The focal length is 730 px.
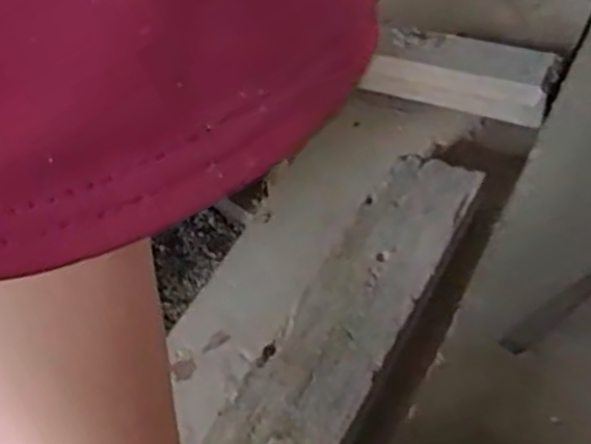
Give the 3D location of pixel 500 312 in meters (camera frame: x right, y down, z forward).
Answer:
(0.094, 0.042, 0.424)

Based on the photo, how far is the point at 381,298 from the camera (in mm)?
492

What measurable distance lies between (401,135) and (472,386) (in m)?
0.31

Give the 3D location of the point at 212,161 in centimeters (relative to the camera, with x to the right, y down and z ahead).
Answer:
(-1.6, -1.1, 13.4)

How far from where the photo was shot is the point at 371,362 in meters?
0.46

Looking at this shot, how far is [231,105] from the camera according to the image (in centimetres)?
13.4

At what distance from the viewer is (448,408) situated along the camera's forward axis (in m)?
0.39

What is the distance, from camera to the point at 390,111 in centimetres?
68.0

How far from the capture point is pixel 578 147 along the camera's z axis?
541 mm

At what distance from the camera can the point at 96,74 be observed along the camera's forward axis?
0.11 metres

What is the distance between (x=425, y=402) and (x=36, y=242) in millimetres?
295

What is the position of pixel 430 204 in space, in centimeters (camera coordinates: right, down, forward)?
(8.4, -1.6, 55.6)

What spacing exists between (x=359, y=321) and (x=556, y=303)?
102 millimetres

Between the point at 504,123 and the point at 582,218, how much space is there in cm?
19.5

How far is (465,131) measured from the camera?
0.67 meters

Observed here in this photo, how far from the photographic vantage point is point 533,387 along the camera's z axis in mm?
393
